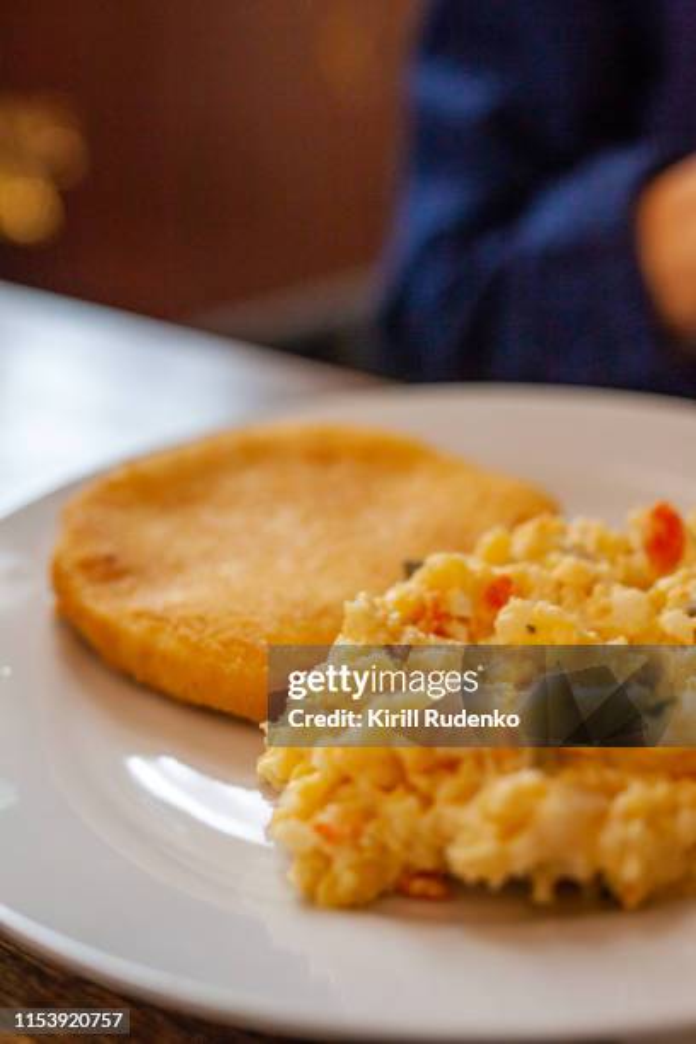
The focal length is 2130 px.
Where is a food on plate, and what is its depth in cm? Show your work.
Pixel: (258, 548)
Edges: (60, 609), (538, 490)
Apparent span = sqrt((538 - 60)^2 + (609 - 490)^2) = 493 px
Actual span: about 10.5 cm
Distance = focal length * actual span / apparent span = 2130 * 10.5 / 493 = 45.4 cm
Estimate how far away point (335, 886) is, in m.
0.350
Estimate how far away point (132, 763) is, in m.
0.395
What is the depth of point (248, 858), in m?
0.368
